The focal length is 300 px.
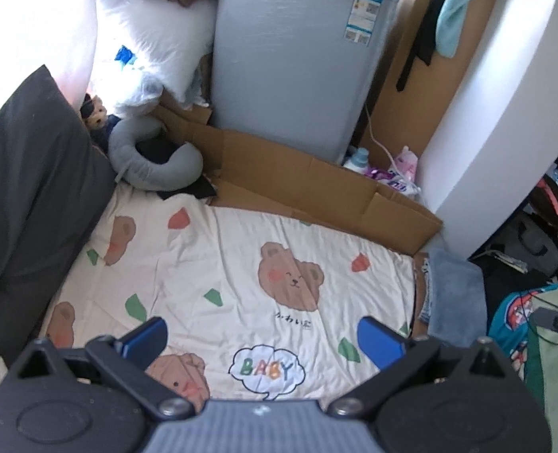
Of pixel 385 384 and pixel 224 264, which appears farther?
pixel 224 264

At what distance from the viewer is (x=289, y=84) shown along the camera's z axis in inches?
29.92

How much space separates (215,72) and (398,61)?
1.966 ft

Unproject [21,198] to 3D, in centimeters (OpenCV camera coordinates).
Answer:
(-60.0, -8.1, 49.0)

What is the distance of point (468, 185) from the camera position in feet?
2.39

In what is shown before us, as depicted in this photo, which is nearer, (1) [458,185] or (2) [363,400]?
(2) [363,400]

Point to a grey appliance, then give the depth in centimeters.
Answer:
(292, 61), 70.7 centimeters

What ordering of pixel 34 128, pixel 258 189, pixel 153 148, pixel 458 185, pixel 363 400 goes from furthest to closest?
1. pixel 258 189
2. pixel 153 148
3. pixel 458 185
4. pixel 34 128
5. pixel 363 400

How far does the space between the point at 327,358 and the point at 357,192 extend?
19.63 inches

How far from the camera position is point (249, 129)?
2.983ft

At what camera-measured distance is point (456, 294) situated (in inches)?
28.58

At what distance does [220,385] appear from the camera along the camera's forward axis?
617 mm

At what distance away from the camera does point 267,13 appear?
0.62 metres

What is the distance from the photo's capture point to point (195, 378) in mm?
614

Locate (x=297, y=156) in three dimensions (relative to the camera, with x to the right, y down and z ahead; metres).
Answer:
(0.057, -0.217, 0.894)

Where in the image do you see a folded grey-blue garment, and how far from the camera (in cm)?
[453,300], 71.3 cm

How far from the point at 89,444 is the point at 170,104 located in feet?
3.17

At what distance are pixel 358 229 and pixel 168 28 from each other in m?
0.86

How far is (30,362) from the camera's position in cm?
6.2

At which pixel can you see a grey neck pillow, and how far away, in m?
(153, 161), 0.832 m
